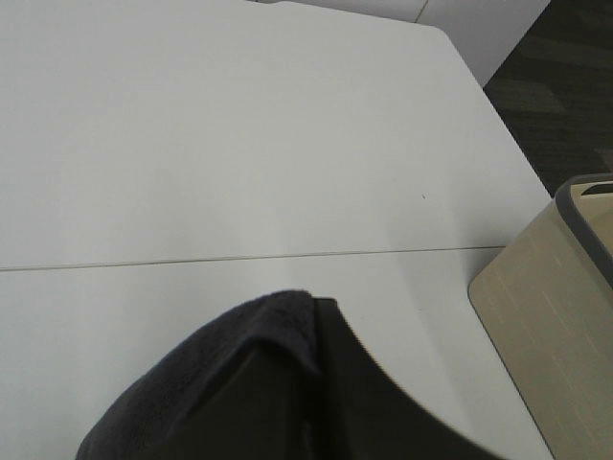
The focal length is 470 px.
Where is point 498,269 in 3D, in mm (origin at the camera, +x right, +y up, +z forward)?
(240, -75, 590)

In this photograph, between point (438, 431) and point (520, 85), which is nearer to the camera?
point (438, 431)

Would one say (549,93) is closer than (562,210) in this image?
No

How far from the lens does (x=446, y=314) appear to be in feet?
2.023

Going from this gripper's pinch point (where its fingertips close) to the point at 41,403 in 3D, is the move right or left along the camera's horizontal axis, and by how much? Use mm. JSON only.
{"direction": "left", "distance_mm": 233}

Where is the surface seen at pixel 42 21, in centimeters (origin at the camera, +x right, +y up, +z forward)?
(-39.1, 28.0, 71.2)

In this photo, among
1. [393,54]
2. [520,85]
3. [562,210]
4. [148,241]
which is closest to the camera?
[562,210]

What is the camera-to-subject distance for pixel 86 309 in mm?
483

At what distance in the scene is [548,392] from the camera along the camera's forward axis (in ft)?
1.757

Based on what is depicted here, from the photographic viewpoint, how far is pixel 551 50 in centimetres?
291.9

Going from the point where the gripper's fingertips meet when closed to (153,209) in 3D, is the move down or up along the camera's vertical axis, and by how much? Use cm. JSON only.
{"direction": "up", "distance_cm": 3.1}

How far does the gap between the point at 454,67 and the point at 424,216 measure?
17.80 inches

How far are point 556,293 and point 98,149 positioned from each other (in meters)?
0.566

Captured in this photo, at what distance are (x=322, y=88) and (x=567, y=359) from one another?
54.8cm

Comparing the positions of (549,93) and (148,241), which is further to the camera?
(549,93)

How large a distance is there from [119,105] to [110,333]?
1.083 ft

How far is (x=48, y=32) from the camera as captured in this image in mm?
703

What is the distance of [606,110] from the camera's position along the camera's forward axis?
2658 mm

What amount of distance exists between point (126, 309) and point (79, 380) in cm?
8.0

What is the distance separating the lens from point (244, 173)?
2.148 feet

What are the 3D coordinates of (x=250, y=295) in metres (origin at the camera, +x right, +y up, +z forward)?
(-0.063, -0.100, 0.547)

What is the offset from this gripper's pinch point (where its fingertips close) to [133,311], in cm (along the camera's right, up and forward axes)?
(-17.8, -7.5, 37.5)

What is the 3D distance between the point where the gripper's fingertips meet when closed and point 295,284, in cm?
45.7

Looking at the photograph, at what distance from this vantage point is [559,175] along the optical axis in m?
2.152

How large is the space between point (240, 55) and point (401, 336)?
0.530 m

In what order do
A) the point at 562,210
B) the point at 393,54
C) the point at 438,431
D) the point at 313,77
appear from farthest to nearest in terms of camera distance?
the point at 393,54 → the point at 313,77 → the point at 562,210 → the point at 438,431

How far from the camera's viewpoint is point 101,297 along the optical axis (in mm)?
494
